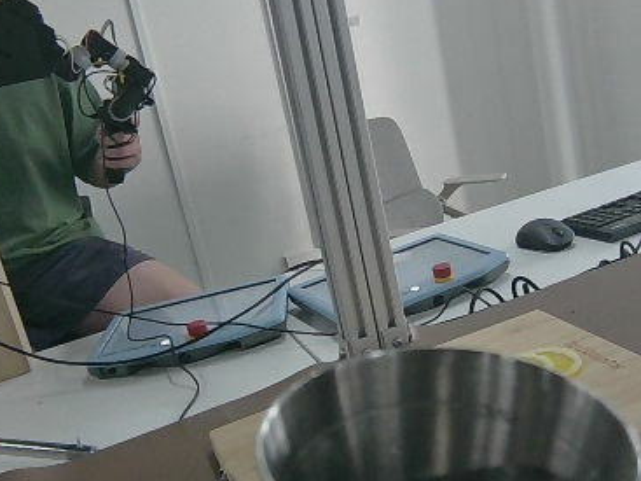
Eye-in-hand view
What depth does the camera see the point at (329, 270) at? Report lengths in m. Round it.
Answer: 0.8
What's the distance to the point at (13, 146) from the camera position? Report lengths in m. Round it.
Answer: 1.6
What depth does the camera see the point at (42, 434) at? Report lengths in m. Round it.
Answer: 1.0
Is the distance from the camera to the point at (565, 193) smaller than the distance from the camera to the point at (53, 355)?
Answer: Nope.
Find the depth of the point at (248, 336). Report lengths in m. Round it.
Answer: 1.2
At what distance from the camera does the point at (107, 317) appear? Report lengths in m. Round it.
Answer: 1.5
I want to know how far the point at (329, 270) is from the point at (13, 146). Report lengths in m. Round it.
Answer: 1.1
